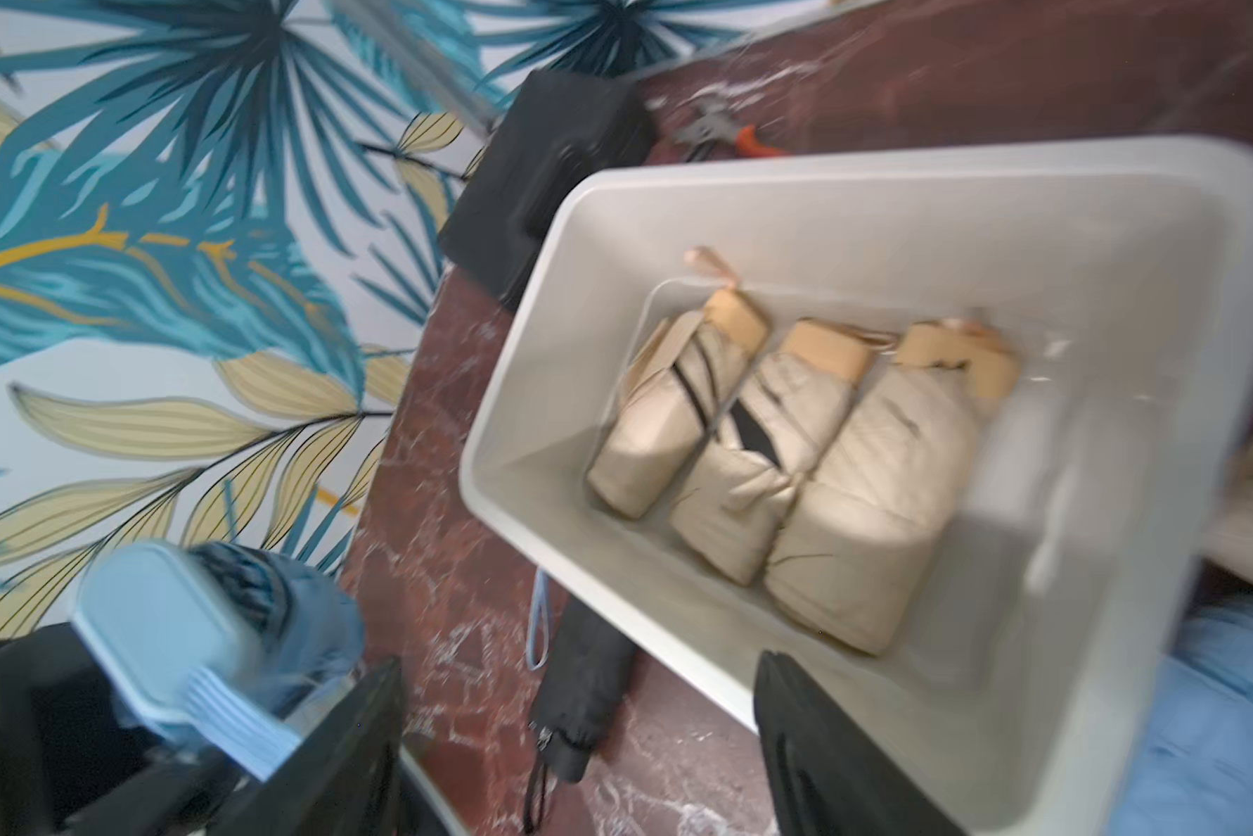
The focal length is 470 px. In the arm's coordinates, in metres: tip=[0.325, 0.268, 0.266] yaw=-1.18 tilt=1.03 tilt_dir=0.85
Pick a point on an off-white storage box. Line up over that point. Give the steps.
Off-white storage box: at (1102, 242)
Where the gripper would land: (817, 651)
Error right in the picture ≈ 0.134 m
Error up in the picture ≈ 0.130 m
Picture right, in the arm's axes = (cos(yaw), sin(yaw)) = (cos(-1.18), sin(-1.18)) = (0.381, -0.925)
Picture up, in the arm's axes = (-sin(yaw), cos(yaw)) = (0.925, 0.381)
Move = error right × picture right + error up × picture up = 0.134 × (0.381, -0.925) + 0.130 × (0.925, 0.381) = (0.171, -0.074) m
Target = tip + move = (0.325, 0.268) + (0.171, -0.074) = (0.496, 0.194) m
Length of the move = √(0.171² + (-0.074)²) = 0.186 m
Lined up before moving (within 0.02 m)? 0.186 ≥ 0.02, so no
